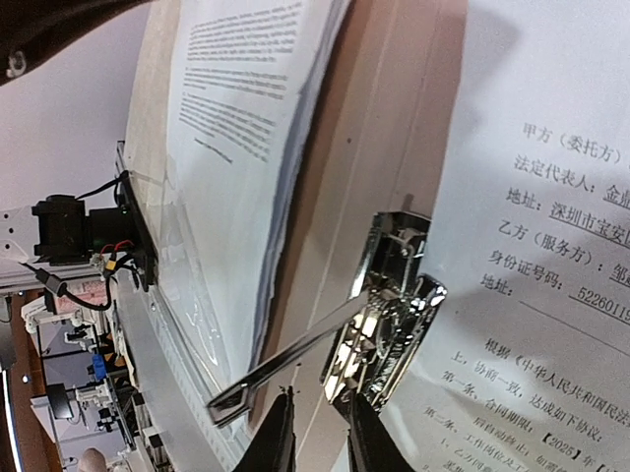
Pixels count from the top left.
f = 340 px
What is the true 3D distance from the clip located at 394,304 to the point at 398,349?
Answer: 1.7 cm.
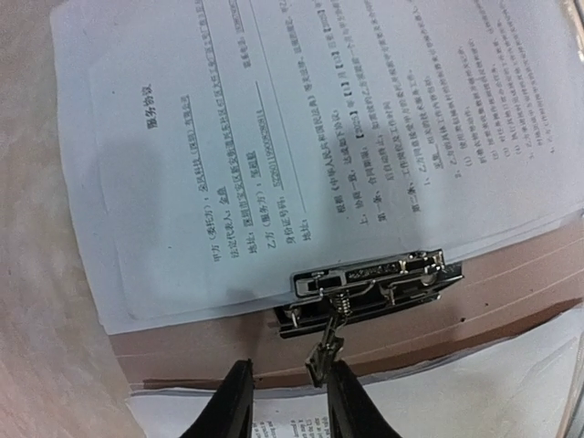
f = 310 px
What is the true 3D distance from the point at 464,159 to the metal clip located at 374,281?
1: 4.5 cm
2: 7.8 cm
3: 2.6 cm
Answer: 2
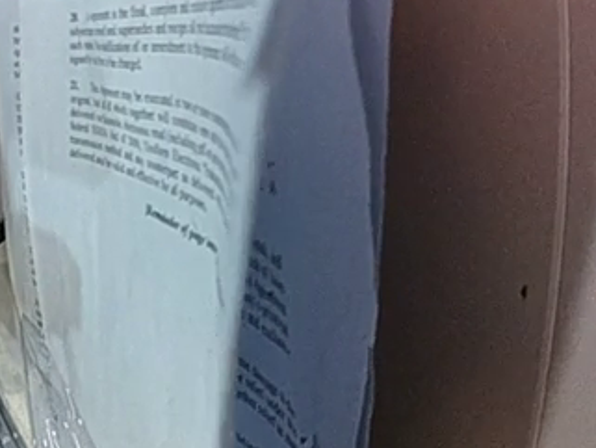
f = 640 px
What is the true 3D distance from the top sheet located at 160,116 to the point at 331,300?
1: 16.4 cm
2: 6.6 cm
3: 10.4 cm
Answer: 2
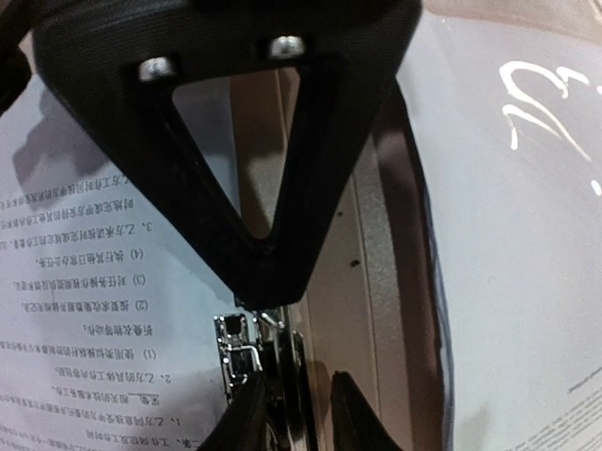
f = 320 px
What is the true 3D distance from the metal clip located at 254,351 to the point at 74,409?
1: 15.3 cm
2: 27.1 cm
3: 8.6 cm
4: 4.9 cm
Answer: 3
